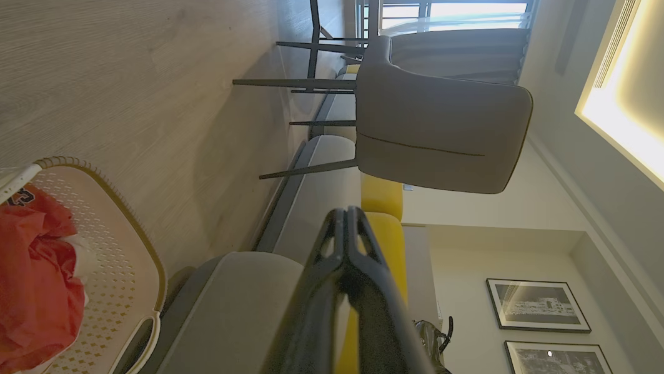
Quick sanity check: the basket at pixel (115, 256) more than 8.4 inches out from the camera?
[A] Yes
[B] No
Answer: [A]
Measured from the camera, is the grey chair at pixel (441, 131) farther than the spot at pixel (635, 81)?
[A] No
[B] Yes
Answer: [A]
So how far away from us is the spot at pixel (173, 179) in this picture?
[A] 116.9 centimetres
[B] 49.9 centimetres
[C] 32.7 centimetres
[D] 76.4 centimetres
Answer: [D]
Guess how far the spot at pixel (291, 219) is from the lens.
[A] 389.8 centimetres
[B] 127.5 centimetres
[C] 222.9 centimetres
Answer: [B]
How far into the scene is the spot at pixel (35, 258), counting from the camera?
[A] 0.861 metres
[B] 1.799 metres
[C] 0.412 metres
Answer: [C]
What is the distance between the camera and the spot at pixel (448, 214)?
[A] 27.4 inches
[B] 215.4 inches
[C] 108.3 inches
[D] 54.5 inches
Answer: [C]
